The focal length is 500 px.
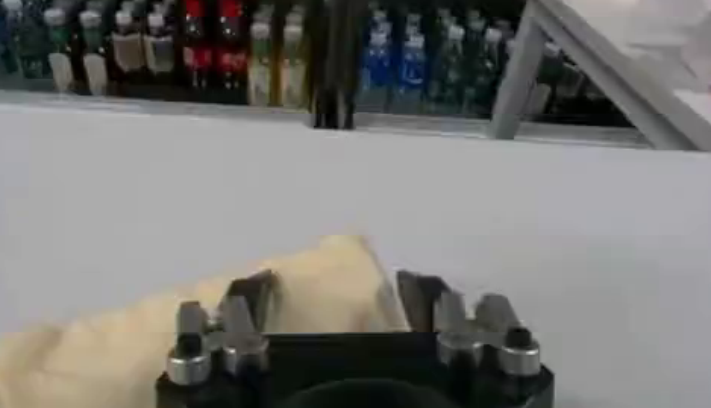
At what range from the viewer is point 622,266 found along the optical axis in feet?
0.876

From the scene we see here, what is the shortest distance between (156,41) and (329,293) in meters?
0.966

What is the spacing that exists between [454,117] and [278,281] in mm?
1002

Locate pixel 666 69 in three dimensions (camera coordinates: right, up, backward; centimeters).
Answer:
(30.2, 13.2, -50.0)

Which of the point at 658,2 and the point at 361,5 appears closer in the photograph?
the point at 658,2

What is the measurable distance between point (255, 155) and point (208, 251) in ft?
0.276

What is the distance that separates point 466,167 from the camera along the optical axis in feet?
1.052

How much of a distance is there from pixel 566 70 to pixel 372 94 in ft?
1.407

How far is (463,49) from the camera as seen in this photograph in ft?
3.511

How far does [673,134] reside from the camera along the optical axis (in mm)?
474

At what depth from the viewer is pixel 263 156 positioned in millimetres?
304

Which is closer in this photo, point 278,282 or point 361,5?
point 278,282

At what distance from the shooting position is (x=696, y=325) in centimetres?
24.2

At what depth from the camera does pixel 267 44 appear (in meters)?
1.048

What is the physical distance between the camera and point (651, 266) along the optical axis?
0.270 m

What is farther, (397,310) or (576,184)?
(576,184)

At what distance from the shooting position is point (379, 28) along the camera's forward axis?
1.078 metres

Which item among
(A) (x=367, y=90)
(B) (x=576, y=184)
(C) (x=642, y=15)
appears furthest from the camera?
(A) (x=367, y=90)

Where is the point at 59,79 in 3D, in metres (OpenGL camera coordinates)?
(-0.652, 0.273, -1.053)

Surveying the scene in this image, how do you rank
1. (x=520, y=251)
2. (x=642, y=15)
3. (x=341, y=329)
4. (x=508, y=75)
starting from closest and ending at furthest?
(x=341, y=329) → (x=520, y=251) → (x=642, y=15) → (x=508, y=75)

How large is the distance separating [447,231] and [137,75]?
1.009 meters

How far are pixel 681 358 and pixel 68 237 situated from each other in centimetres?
28.3

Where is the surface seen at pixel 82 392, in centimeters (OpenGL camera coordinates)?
(-9.9, -6.8, -17.8)
